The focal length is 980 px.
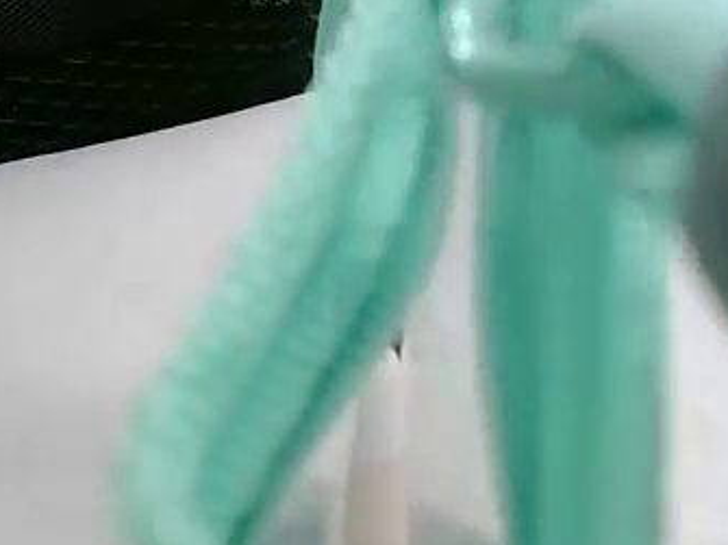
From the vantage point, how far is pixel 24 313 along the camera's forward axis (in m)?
0.291

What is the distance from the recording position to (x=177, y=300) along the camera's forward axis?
0.293 m

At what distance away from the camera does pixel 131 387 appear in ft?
0.902

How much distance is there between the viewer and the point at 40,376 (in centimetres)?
27.8

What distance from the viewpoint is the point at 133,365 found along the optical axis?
279 millimetres

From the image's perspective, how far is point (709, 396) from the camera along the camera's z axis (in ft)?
0.875

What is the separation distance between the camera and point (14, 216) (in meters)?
0.315

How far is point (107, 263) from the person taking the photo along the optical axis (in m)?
0.302

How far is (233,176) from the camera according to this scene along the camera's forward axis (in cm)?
32.2
